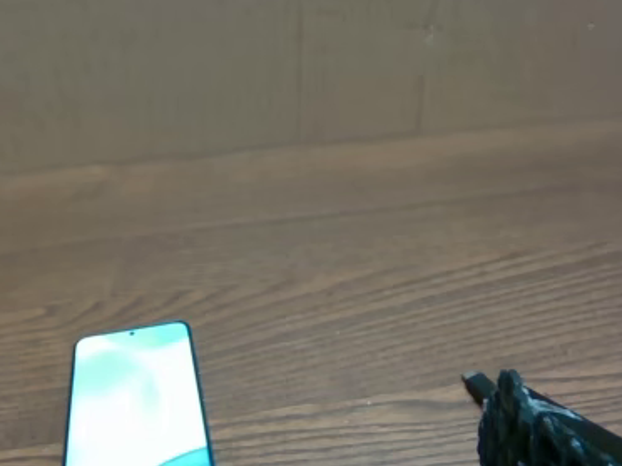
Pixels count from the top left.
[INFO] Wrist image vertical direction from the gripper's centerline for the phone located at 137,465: Down.
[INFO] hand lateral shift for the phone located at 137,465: Left: 47mm.
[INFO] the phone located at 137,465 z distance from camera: 270mm.
